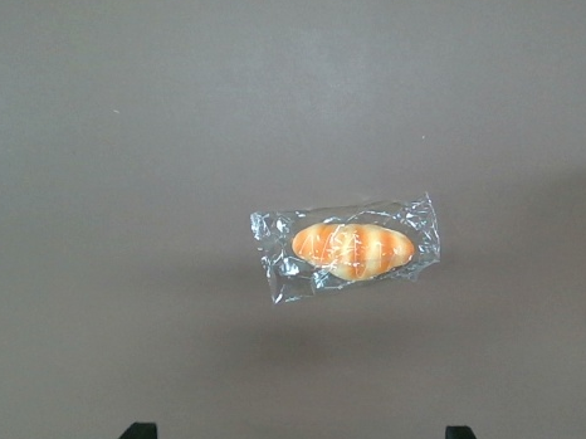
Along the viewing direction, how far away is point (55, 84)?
527 millimeters

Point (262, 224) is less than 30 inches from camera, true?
Yes

